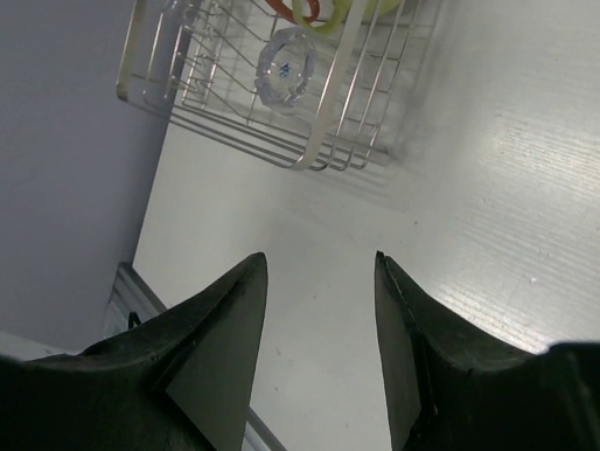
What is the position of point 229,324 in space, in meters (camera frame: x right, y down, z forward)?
(-0.015, 0.022, 0.104)

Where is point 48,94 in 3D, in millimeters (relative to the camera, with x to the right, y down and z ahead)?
(-356, -187, 668)

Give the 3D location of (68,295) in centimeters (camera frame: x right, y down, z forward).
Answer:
(-39.0, 11.7, 80.8)

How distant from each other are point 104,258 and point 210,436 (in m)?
0.796

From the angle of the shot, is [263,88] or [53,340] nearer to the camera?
[263,88]

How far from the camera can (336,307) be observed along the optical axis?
45.4cm

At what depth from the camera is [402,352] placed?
0.085 m

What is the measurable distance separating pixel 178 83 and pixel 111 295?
0.395 m

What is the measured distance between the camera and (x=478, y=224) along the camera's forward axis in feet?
1.148

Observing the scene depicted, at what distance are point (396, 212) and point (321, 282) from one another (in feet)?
0.375

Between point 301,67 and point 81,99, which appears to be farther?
point 81,99

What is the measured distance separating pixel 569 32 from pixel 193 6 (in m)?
0.524

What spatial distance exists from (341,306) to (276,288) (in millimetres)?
101

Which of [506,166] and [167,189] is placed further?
[167,189]

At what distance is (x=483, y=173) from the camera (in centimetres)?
34.9

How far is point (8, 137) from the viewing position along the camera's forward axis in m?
0.663

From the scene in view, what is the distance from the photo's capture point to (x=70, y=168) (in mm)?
728

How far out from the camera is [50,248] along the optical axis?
0.759m

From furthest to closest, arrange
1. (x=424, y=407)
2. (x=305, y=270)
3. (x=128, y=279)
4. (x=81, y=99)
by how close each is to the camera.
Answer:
(x=128, y=279), (x=81, y=99), (x=305, y=270), (x=424, y=407)

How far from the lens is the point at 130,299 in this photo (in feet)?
2.589

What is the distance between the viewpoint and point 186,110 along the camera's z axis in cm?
68.9

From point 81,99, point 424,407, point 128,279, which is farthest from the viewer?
point 128,279

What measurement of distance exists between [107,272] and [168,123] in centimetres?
28.4
